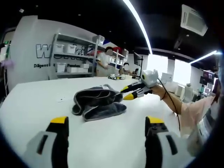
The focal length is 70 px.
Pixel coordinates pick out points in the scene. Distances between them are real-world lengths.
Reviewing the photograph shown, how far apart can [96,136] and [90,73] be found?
8.174ft

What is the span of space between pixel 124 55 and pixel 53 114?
5.667m

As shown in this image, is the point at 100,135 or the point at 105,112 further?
the point at 105,112

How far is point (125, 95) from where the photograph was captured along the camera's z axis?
0.570 meters

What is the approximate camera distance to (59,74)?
5.350 feet

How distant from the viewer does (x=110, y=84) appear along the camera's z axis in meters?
0.889

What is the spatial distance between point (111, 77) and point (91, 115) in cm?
112.0

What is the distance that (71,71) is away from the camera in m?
2.020

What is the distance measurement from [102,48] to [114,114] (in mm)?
3190

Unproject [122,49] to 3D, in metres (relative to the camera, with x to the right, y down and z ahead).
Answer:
(1.039, -2.669, 5.187)

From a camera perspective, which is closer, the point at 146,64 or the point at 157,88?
the point at 157,88

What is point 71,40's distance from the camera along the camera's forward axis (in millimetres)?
1876

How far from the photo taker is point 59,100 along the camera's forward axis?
334 mm

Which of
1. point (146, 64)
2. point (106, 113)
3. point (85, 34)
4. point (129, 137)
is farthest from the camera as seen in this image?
point (146, 64)

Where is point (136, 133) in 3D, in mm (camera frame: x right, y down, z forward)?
(91, 168, 197)

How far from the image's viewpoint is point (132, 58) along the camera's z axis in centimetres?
581.7

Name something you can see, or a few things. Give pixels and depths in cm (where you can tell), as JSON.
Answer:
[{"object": "crumpled towel", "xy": [99, 103], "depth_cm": 31.3}, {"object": "white table", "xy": [31, 105]}]

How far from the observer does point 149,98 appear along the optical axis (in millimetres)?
540
